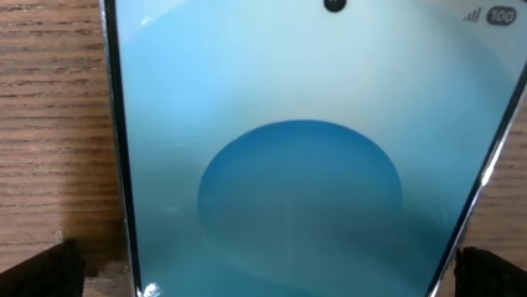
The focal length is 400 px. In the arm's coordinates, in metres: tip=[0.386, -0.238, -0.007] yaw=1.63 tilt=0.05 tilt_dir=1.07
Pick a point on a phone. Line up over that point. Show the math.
Phone: at (319, 78)
Going straight down, the gripper lands at: (273, 268)
Offset right in the picture ≈ 0.007 m
Offset up in the picture ≈ 0.050 m
Picture right, in the arm's axes = (cos(yaw), sin(yaw)) = (cos(1.63), sin(1.63)) = (-0.059, 0.998)
Picture up, in the arm's axes = (-sin(yaw), cos(yaw)) = (-0.998, -0.059)
Move = offset right × picture right + offset up × picture up = 0.007 × (-0.059, 0.998) + 0.050 × (-0.998, -0.059) = (-0.050, 0.004) m
Target = tip + move = (0.386, -0.238) + (-0.050, 0.004) = (0.336, -0.234) m
Distance to move = √((-0.050)² + 0.004²) = 0.050 m
Lined up already (within 0.02 m)? 0.050 ≥ 0.02, so no
